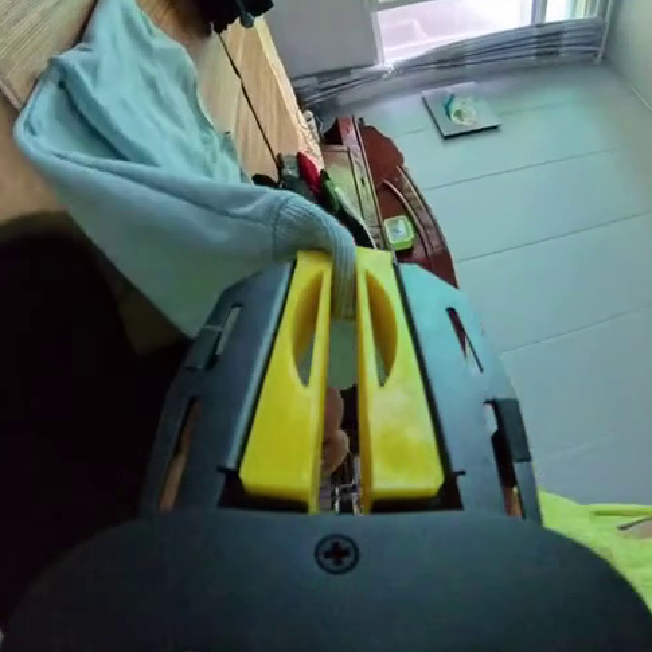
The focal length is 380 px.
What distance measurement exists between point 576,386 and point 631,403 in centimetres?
35.3

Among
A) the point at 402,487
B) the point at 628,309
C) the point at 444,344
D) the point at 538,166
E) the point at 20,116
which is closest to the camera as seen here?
the point at 402,487

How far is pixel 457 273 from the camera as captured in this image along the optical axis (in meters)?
2.209

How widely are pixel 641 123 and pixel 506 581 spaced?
12.008 ft

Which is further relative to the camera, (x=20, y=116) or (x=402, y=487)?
(x=20, y=116)

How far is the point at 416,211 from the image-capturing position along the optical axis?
2.330 meters

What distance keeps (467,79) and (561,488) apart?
3.133 metres

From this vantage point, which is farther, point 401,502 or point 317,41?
point 317,41

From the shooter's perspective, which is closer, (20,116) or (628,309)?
(20,116)

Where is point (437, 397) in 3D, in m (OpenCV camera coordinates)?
(0.024, 0.016, 0.079)

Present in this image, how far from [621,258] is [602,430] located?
3.521ft

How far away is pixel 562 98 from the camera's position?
7.884 feet

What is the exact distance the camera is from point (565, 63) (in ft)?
8.220

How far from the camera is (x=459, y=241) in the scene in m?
2.281

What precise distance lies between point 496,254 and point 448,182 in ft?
2.145

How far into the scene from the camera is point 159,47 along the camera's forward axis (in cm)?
45.7

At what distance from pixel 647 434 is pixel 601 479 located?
0.360 metres

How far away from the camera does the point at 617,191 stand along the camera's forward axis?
81.01 inches

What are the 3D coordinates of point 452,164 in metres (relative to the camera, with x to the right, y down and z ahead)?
(0.918, -1.140, 2.477)

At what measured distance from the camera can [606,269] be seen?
1.946 meters

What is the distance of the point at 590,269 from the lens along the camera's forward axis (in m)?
1.978

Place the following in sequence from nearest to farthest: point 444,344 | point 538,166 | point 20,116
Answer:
1. point 444,344
2. point 20,116
3. point 538,166

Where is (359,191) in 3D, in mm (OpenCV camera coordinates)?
(212, -841, 2284)
